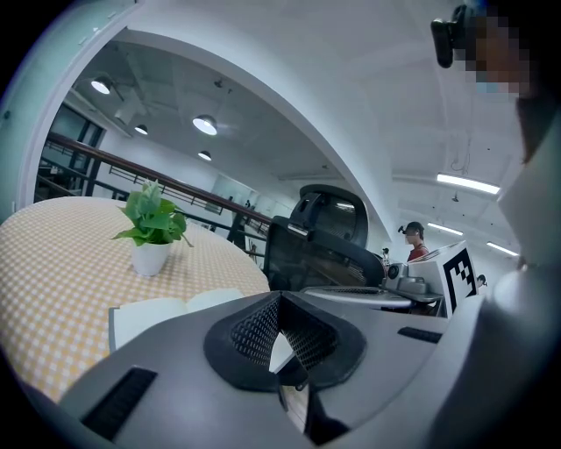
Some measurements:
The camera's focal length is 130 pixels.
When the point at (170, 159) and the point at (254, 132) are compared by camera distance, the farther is the point at (170, 159).
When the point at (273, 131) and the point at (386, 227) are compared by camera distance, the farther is the point at (386, 227).
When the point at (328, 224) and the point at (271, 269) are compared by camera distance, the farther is the point at (271, 269).
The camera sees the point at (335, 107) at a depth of 1.4 m.
